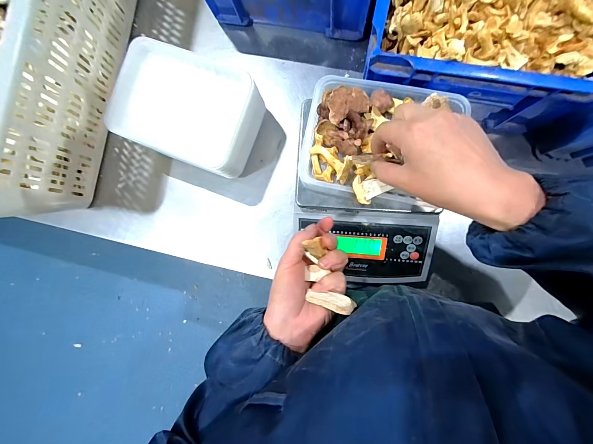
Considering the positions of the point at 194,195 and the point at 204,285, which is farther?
the point at 204,285

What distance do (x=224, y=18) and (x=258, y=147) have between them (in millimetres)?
227

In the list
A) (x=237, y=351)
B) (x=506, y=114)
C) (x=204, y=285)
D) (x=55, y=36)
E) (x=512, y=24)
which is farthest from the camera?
(x=204, y=285)

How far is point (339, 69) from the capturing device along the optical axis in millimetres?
438

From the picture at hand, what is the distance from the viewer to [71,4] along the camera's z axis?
348mm

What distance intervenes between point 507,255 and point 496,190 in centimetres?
5.3

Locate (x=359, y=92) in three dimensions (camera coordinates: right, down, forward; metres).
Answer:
(0.073, -0.149, 0.313)

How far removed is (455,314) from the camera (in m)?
0.20

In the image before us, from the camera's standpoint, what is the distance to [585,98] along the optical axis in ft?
0.99

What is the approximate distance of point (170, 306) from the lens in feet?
3.97

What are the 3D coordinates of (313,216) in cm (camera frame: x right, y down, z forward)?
(2.3, -0.7, 36.3)

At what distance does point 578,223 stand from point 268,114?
1.258ft

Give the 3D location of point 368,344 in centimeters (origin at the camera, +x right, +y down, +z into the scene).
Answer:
(5.0, 8.6, 18.9)

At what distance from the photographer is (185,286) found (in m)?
1.21

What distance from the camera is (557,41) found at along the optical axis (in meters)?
0.29

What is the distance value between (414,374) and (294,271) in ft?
0.47

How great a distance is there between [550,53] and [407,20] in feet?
0.53

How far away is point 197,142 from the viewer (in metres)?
0.38

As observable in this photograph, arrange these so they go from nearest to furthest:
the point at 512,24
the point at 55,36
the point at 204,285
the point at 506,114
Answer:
the point at 512,24 < the point at 55,36 < the point at 506,114 < the point at 204,285

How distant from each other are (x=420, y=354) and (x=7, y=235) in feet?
4.73

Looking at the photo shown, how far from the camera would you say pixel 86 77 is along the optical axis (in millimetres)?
397

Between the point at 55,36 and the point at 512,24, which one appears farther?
the point at 55,36

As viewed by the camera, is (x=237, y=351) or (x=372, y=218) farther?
(x=372, y=218)
